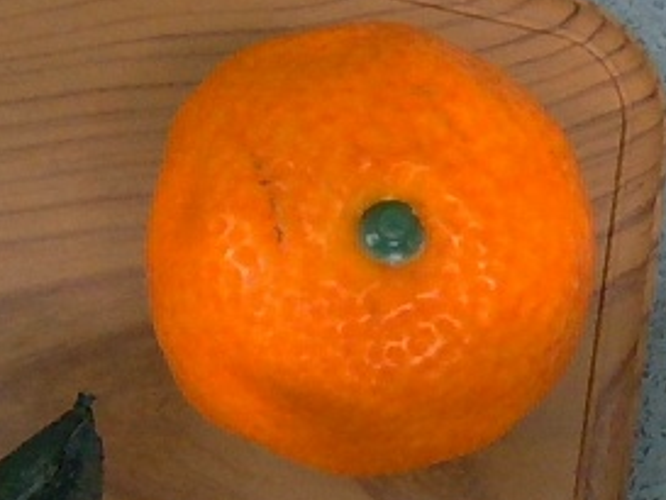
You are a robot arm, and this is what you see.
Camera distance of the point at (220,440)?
196 millimetres
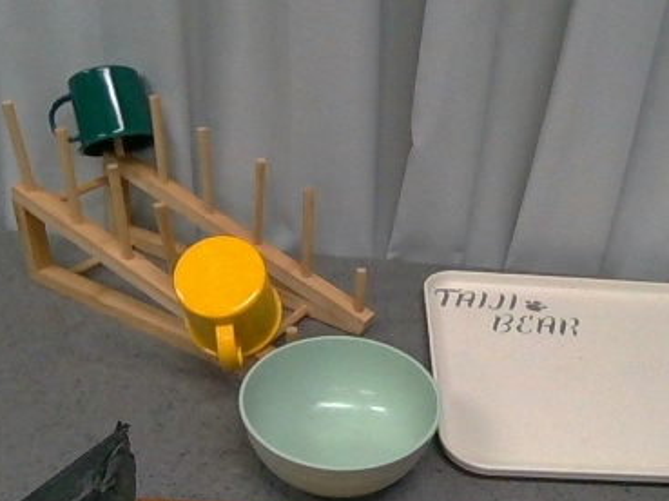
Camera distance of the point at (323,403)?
535 millimetres
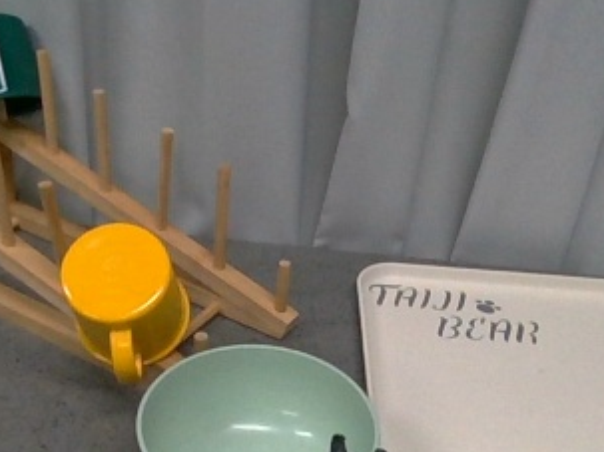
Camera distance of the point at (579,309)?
686 millimetres
